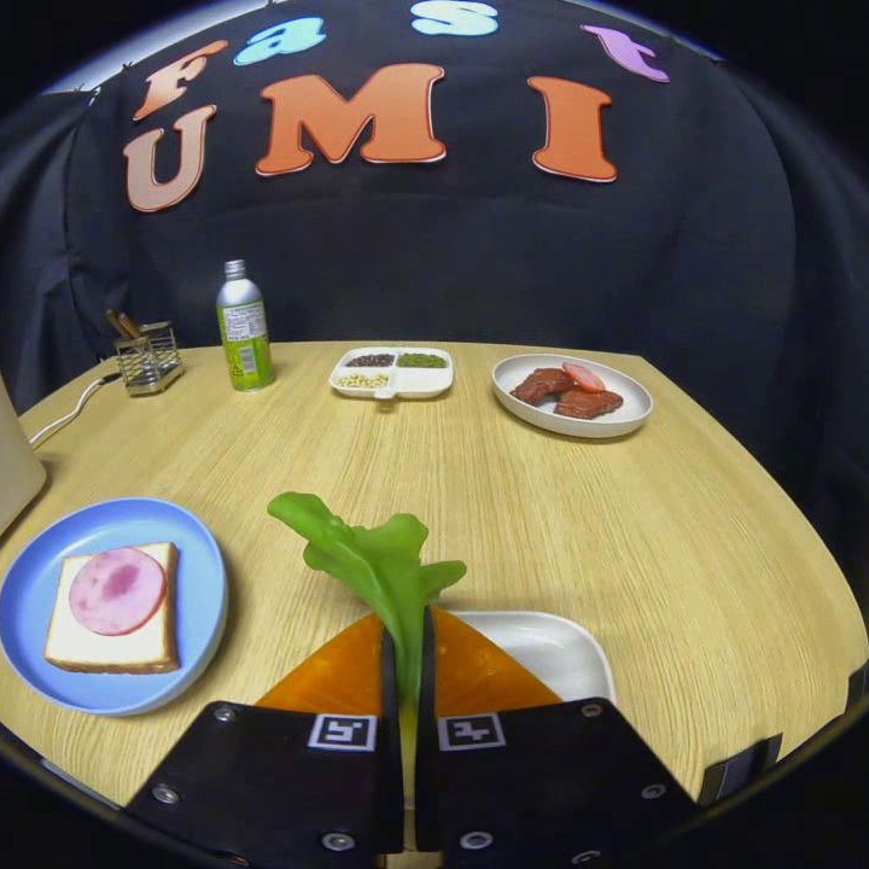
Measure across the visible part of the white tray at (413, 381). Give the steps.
Actual size ≈ 16.7 cm
Edges: (331, 372), (453, 372)
Apparent size = 453 - 331 = 122 px
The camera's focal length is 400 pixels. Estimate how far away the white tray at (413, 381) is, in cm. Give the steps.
Distance from the camera = focal length * actual size / apparent size = 400 * 16.7 / 122 = 54.8 cm
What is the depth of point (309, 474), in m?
0.35
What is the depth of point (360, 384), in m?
0.50
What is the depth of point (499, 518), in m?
0.29
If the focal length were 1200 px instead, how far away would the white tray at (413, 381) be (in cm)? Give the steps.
Distance from the camera = focal length * actual size / apparent size = 1200 * 16.7 / 122 = 164.3 cm
